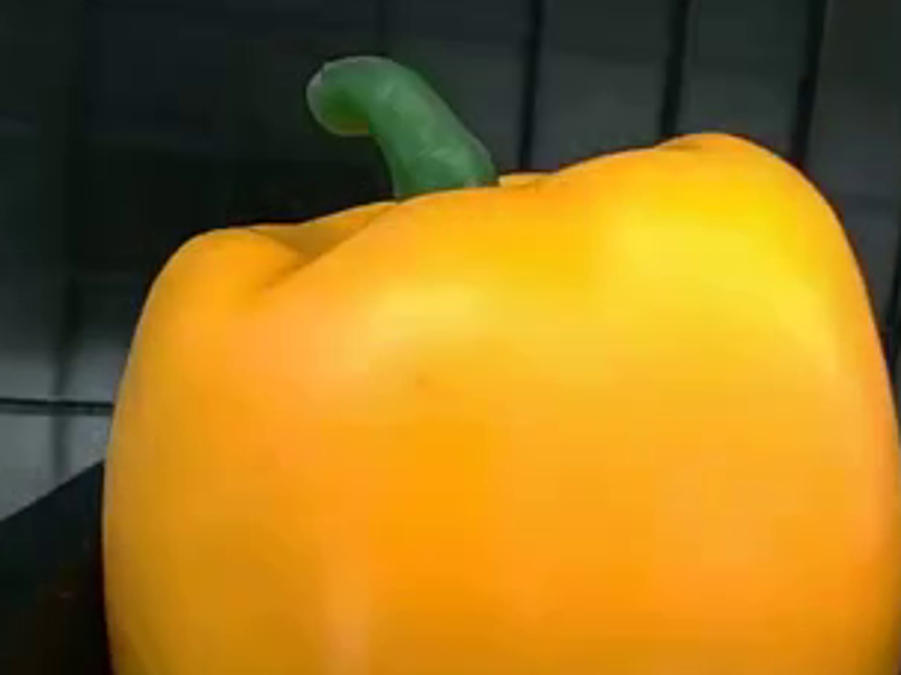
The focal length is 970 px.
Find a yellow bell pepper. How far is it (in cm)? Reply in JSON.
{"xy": [512, 563], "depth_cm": 6.8}
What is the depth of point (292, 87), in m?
0.19
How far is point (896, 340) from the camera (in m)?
0.22
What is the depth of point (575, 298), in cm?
7.2
